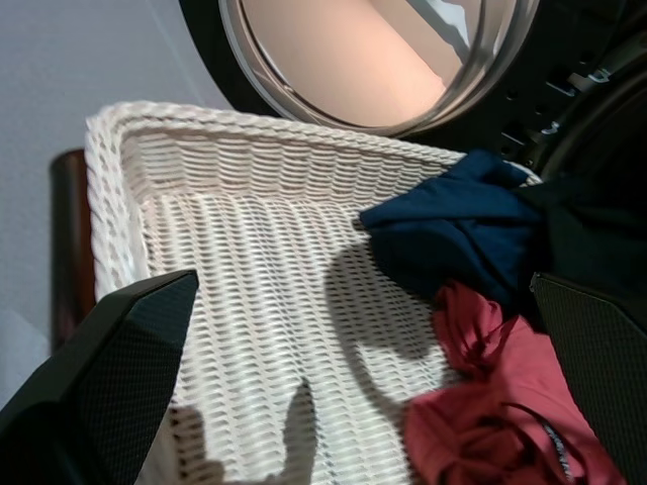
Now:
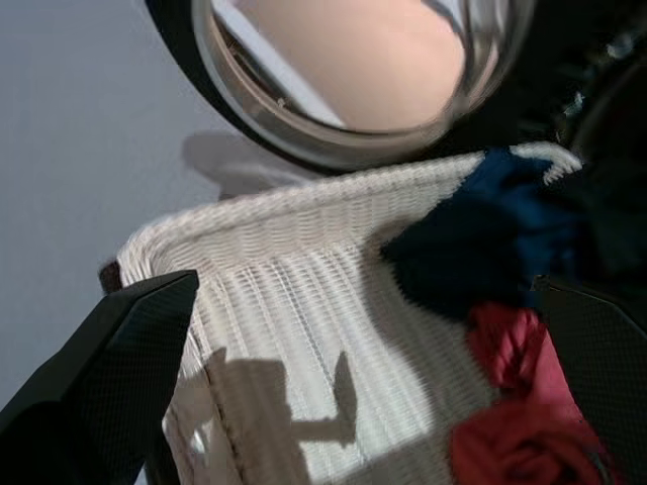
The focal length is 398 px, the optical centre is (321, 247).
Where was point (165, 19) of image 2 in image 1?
out of view
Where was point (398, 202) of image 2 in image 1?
[383, 173]
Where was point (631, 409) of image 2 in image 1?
on the gripper
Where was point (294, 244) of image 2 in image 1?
[273, 185]
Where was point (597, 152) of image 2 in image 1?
[564, 176]
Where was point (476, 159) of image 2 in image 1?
[460, 155]
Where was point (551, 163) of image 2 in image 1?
[525, 174]
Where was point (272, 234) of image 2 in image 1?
[255, 164]
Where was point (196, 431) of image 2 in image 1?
hidden
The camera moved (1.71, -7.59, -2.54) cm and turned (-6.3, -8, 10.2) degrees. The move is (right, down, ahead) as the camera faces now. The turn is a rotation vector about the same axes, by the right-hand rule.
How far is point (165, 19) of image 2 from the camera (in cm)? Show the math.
Same point in image 1: out of view, so can't triangulate
Estimated depth ≈ 40.1 cm
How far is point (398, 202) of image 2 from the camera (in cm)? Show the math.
Same point in image 1: (383, 173)
Lens distortion: small
With the camera's turn undone = (383, 173) rotated by (6.3, 8, -10.2) degrees = (425, 108)
Parallax in y = 108 - 202 = -94 px
Pixels from centre = 108 - 247 = -139 px
Depth = (focal length · move down - pixels from centre · move ahead) / parallax = (398 · (-7.59) - (-139) · (-2.54)) / (-94) = (-3020.82 - 353.06) / (-94) = -3373.88 / (-94) = 35.9 cm
